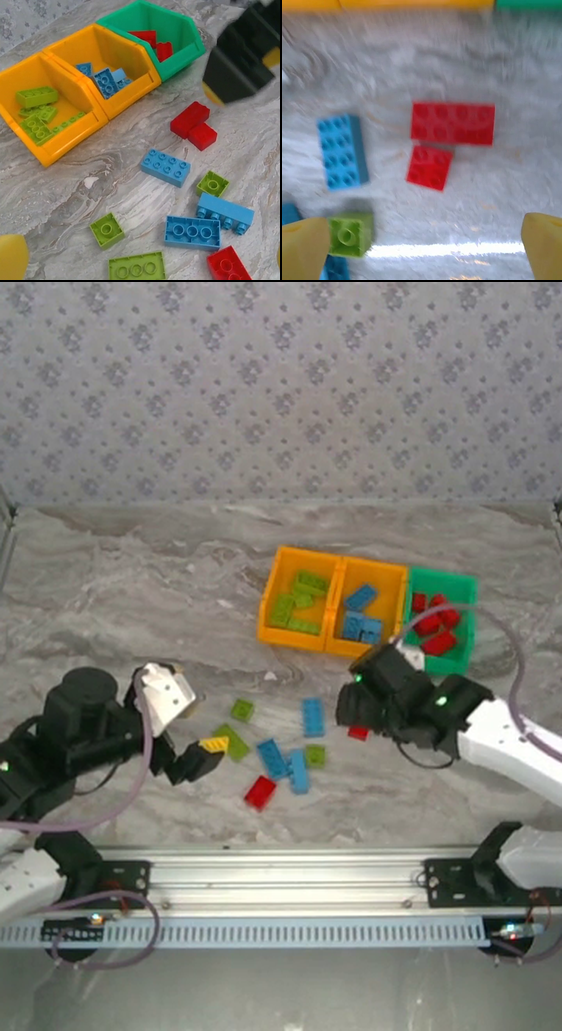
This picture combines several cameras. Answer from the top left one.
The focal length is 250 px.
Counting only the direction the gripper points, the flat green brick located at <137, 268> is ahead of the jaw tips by 14 cm.
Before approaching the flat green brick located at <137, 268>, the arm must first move 2 cm left and 17 cm down.
